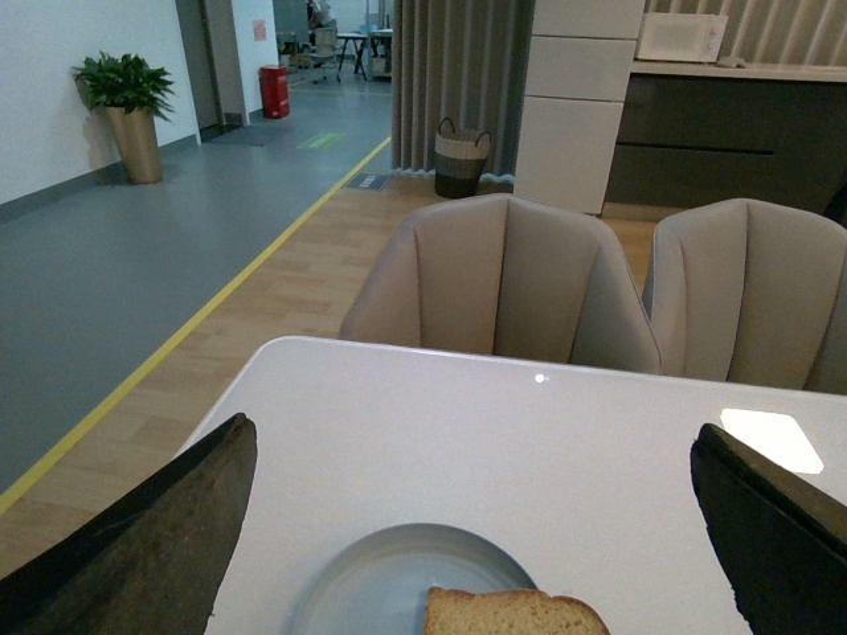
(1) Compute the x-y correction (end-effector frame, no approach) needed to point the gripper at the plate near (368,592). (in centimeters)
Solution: Left by 5.5 cm, then down by 34.9 cm
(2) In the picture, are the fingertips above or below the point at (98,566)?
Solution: Above
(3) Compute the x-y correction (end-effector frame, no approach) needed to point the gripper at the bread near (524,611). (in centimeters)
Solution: Right by 7.0 cm, then down by 32.7 cm
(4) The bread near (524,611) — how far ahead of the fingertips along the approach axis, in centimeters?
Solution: 16.4 cm
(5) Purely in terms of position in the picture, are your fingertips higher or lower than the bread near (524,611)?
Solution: Higher
